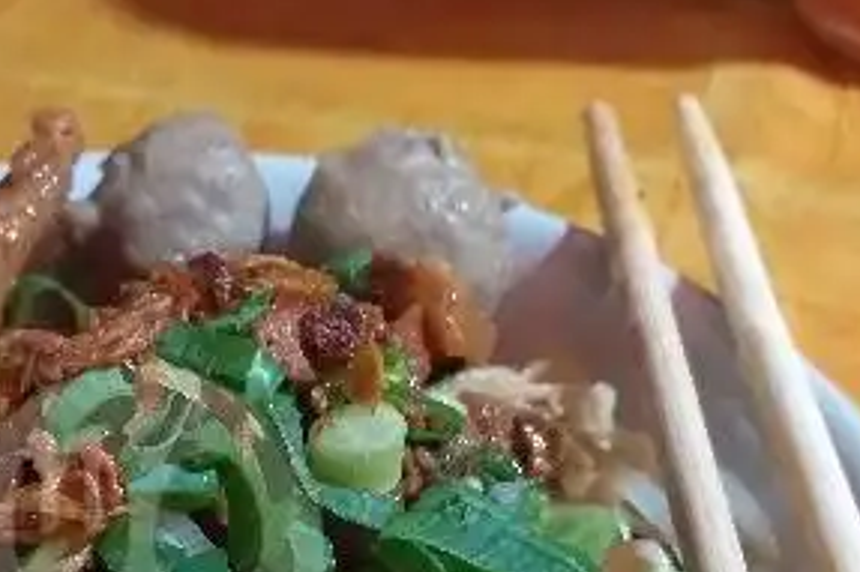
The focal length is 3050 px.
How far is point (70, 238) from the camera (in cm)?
40.8
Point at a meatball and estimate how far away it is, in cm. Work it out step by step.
Position in the image: (406, 208)
Endpoints: (307, 187), (504, 232)
Size in the image = √((504 − 307)² + (232 − 187)²) = 202 px
True size ≈ 2.7 cm
Depth = focal length × true size / size in the image = 3050 × 2.7 / 202 = 40.8 cm
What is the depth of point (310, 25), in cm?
58.9
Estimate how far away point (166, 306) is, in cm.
37.2
